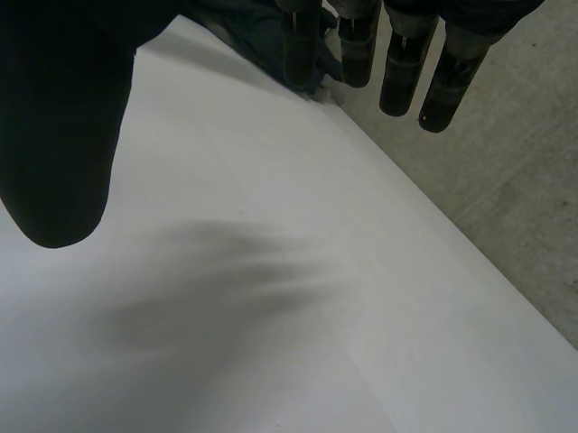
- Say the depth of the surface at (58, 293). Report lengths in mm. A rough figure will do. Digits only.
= 154
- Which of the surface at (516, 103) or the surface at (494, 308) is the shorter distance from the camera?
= surface at (494, 308)
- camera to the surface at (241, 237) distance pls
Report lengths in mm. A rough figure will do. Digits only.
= 258
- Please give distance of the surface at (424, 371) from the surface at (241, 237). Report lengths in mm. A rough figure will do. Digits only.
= 171
